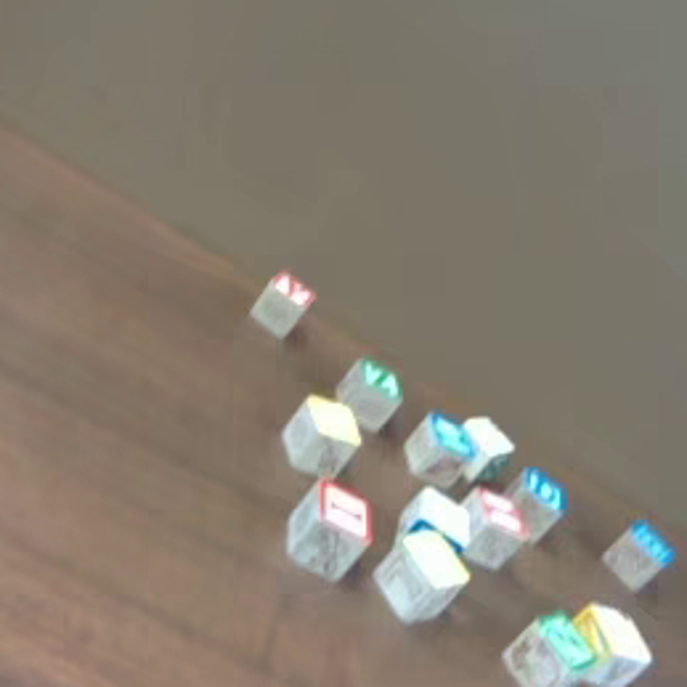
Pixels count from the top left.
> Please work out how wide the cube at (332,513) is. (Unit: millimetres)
38 mm.
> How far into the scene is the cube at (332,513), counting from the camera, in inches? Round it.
16 in.
